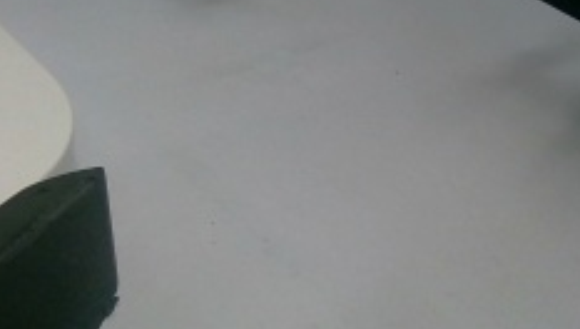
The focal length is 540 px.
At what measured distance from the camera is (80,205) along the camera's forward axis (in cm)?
8.3

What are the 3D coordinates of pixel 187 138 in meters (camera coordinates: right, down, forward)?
(-0.044, -0.012, 0.241)

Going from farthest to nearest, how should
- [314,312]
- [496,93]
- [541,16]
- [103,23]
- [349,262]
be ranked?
[541,16] → [496,93] → [103,23] → [349,262] → [314,312]

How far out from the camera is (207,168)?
0.230 m

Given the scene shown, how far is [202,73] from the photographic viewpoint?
0.282 metres

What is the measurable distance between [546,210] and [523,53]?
0.206 meters

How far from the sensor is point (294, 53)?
0.325 meters

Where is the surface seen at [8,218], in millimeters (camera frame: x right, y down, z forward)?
(-38, 7, 76)

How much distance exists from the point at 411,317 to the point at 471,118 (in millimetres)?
166

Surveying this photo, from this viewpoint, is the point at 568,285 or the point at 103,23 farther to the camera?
the point at 103,23

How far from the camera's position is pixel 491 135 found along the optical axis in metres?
0.317

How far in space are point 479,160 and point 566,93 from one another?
0.154 metres

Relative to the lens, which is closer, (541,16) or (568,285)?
(568,285)

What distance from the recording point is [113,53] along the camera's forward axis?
275mm

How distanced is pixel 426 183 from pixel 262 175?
8.4 centimetres

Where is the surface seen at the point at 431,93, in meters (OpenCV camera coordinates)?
(0.090, -0.045, 0.335)

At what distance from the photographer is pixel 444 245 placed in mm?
233

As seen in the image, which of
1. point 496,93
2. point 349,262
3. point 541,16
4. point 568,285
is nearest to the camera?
point 349,262

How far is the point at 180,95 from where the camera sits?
26.2cm

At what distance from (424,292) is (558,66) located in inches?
12.29

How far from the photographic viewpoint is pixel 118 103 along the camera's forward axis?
24.6cm

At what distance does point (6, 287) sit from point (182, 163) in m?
0.162
